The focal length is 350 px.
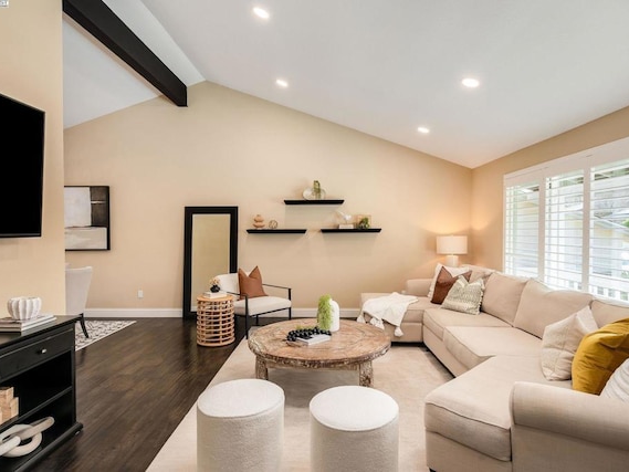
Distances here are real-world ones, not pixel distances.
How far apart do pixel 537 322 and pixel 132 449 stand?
10.4 ft

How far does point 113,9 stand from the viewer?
3.58m

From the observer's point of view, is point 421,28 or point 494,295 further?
point 494,295

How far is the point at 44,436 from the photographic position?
7.44ft

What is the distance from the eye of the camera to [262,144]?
18.0ft

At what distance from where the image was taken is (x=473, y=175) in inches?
215

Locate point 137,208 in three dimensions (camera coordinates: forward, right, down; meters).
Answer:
(5.53, -2.77, -0.43)

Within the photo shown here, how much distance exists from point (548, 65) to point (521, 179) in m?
1.89

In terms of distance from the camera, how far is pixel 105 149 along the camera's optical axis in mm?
5512

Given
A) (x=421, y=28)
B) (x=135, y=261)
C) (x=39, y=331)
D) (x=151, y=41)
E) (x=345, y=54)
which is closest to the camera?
(x=39, y=331)

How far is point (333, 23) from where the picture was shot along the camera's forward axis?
9.46 ft

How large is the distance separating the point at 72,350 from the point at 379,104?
12.5 ft

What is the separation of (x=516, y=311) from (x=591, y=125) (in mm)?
1805

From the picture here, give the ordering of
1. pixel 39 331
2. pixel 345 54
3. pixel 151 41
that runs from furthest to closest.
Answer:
pixel 151 41 > pixel 345 54 > pixel 39 331

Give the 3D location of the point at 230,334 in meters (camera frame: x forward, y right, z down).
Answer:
(4.27, -1.02, 1.20)

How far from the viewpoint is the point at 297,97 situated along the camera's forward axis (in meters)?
4.89

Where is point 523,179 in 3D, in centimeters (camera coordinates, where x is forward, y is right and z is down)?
(411, 248, -67)

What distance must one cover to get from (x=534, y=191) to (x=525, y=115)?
1002 mm

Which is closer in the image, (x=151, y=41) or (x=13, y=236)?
(x=13, y=236)

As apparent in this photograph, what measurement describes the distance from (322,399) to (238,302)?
271 centimetres

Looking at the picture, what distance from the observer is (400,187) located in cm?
547

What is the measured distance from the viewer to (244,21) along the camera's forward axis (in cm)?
333

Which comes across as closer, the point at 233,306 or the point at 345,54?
the point at 345,54
